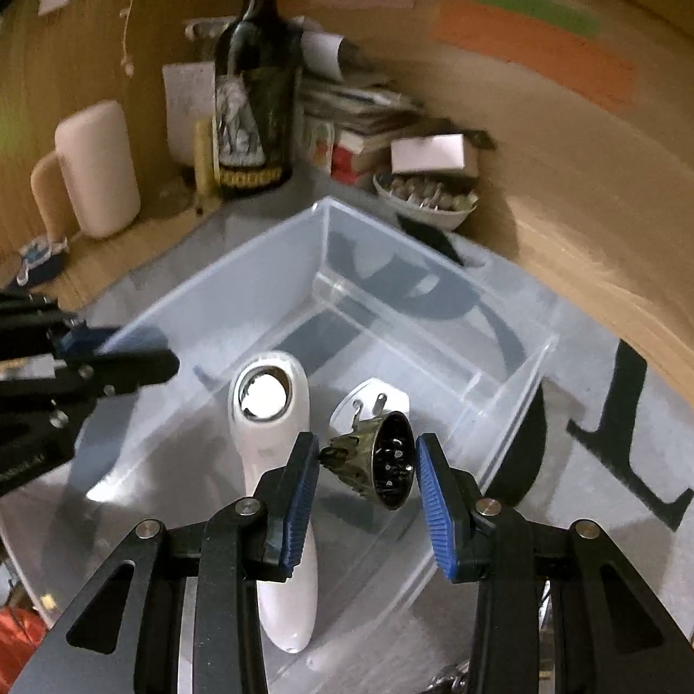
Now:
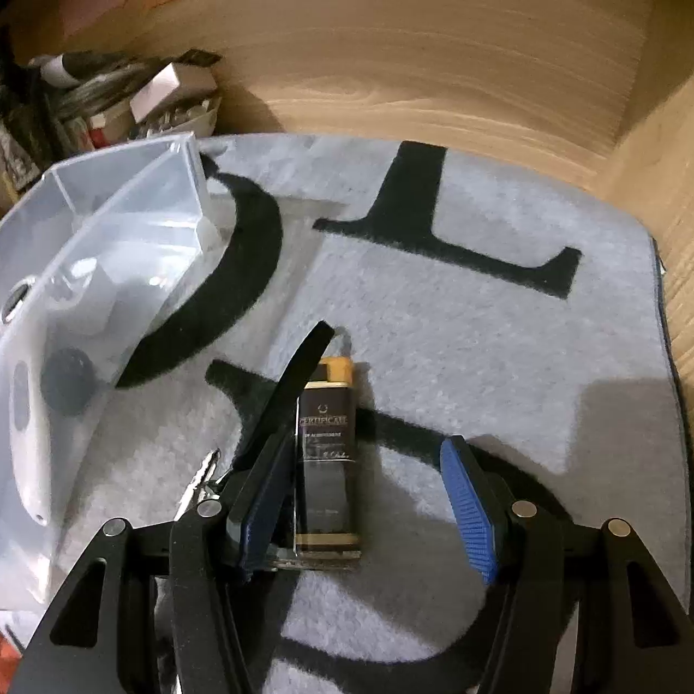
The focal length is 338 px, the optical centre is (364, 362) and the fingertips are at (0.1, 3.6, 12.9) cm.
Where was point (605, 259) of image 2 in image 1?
out of view
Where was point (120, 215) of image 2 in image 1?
[379, 303]
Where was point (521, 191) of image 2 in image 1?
[680, 431]
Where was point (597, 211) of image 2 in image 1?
out of view
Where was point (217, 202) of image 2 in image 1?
[490, 350]
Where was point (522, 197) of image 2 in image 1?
[679, 436]
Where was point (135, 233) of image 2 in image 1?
[393, 334]
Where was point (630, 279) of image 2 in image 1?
out of view
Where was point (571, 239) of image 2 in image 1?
[693, 482]
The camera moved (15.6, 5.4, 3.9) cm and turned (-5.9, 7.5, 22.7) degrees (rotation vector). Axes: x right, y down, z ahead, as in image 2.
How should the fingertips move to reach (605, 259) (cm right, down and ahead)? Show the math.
Match in image 1: out of view, so can't triangulate
Estimated depth: about 18.1 cm
Right of the camera: about 16.7 cm
Down from the camera: about -7.1 cm
From the fingertips = (right, down, depth) - fingertips = (16.7, -7.1, 18.1) - (0.1, 3.6, 12.9) = (16.6, -10.7, 5.2) cm
Between the fingers? no
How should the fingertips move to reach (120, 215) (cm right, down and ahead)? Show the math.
Match in image 1: (379, 303)
Lens distortion: too large to triangulate
Estimated depth: about 18.7 cm
Right of the camera: about -18.4 cm
Down from the camera: about -11.1 cm
From the fingertips = (right, down, depth) - fingertips = (-18.4, -11.1, 18.7) - (0.1, 3.6, 12.9) = (-18.5, -14.7, 5.8) cm
Between the fingers? no
